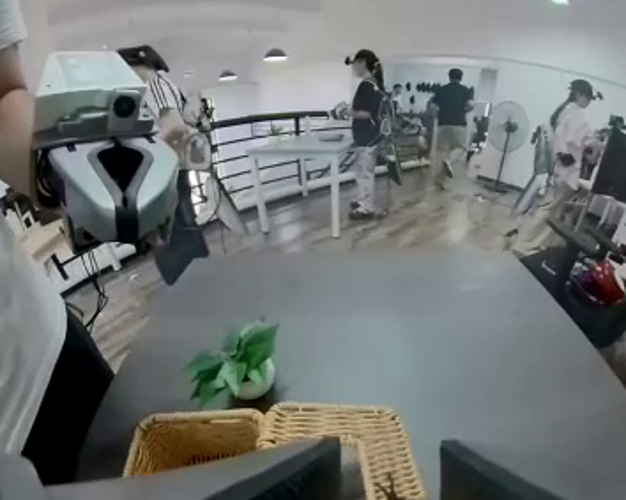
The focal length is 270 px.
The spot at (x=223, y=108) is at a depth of 3.52 m.
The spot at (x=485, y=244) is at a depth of 2.24 m.
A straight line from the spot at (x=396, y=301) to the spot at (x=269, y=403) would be 0.27 m long.
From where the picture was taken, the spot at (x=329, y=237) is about 2.56 m away.
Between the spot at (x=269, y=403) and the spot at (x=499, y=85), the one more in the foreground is the spot at (x=269, y=403).
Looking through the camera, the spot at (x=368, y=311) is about 0.43 m away.
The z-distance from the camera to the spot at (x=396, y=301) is 0.45 m.
